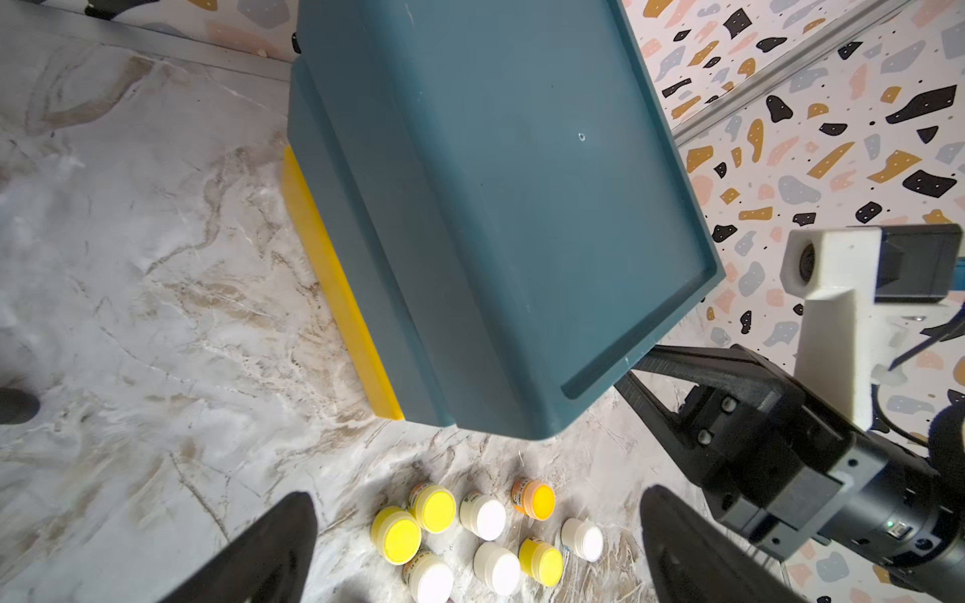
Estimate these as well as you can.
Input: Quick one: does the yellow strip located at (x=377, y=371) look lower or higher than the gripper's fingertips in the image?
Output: higher
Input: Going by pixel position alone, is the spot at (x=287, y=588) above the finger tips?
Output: no
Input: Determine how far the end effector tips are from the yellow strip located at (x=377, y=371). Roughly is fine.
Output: 18 cm
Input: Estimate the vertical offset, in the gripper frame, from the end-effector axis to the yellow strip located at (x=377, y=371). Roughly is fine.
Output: down: 6 cm
